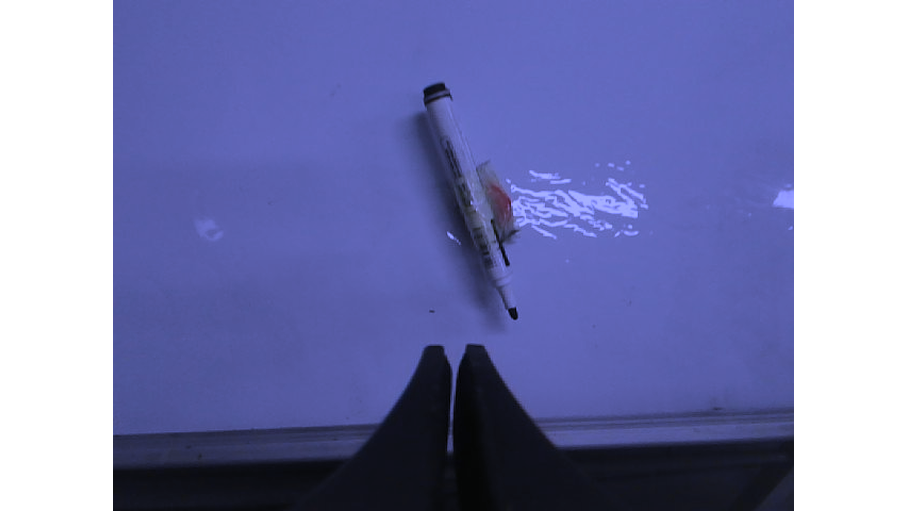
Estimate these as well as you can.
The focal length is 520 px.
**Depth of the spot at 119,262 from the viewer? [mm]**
291

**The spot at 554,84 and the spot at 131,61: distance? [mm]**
228

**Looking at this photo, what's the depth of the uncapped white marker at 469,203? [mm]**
275

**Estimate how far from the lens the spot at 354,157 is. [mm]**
294

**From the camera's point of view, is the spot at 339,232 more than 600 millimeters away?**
no

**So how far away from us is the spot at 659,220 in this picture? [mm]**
306

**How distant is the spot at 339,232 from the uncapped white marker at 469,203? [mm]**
78

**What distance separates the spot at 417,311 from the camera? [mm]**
304

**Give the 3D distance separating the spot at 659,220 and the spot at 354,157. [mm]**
179

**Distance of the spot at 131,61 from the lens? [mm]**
282

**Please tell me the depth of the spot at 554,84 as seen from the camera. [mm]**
295

